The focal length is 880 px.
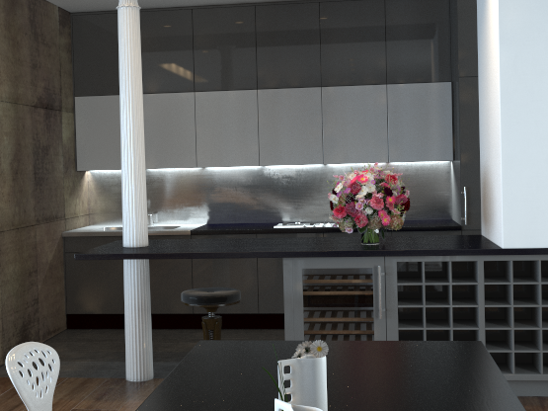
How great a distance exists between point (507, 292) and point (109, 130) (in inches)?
169

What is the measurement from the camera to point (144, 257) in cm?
563

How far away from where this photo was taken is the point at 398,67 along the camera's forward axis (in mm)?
8041

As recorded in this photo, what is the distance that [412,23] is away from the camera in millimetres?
8006

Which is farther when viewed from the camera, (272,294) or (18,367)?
(272,294)

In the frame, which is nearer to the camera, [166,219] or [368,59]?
[368,59]

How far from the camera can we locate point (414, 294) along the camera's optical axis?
581 centimetres

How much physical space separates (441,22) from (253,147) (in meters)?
2.06

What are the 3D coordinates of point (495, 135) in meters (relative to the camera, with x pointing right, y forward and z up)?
(1.39, 5.58, 0.44)

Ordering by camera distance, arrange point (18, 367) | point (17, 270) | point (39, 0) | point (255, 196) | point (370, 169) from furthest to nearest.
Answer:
point (255, 196), point (39, 0), point (17, 270), point (370, 169), point (18, 367)

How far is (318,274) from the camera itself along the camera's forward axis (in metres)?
5.57

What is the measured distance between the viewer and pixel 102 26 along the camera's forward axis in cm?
831

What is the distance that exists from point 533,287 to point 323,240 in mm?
1451

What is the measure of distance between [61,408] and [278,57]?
4021mm

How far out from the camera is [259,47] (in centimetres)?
816

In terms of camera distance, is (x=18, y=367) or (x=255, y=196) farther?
(x=255, y=196)

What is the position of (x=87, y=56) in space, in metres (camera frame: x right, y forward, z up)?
(-1.80, 8.34, 1.43)

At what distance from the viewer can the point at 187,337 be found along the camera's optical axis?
7615mm

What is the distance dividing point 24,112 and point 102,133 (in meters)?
1.28

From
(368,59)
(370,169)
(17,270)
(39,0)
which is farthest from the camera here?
(368,59)

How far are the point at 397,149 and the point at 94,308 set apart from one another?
3.15 m

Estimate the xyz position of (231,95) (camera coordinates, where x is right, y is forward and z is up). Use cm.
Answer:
(-40, 821, 104)

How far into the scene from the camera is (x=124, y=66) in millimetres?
6005
